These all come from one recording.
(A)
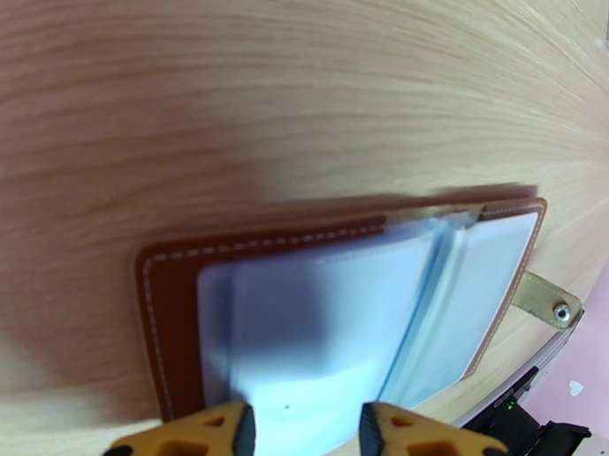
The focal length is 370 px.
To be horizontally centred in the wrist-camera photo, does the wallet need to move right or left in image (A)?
Right.
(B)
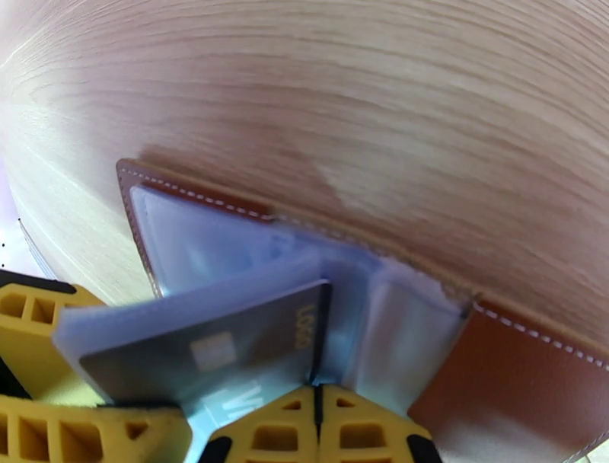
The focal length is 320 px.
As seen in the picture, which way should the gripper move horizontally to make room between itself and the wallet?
Left.
